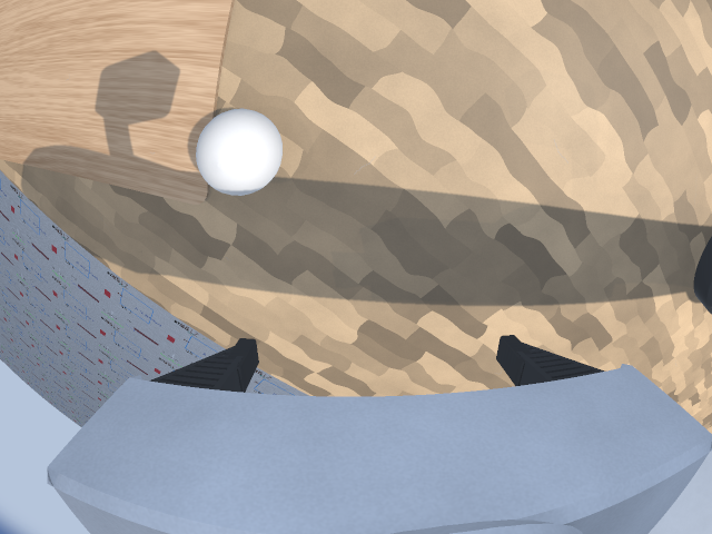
> Tell me how far into the scene the ball at x=239, y=151 sits, measured from the camera. Answer in meters.
Looks like 0.120 m.
> Tell me how far into the scene point x=267, y=206 sits, measured from the camera. Answer in meters.
Looks like 0.175 m.
> Tell me how far into the scene point x=676, y=274 sits, measured from the camera. Answer in meters.
Looks like 0.167 m.
> Tell me how far into the scene point x=591, y=299 sits, measured from the camera. Answer in meters.
Looks like 0.188 m.
> Tell me how far into the scene point x=7, y=209 sits, measured from the camera. Answer in meters.
Looks like 1.027 m.
> Tell me how far into the scene point x=424, y=121 sits, measured from the camera. Answer in meters.
Looks like 0.142 m.
> From this vantage point, how far off is point x=88, y=134 in meters?
0.151 m.
> Please give distance of the ball at x=239, y=151 from point x=591, y=299. Answer in meters.
They're about 0.227 m apart.
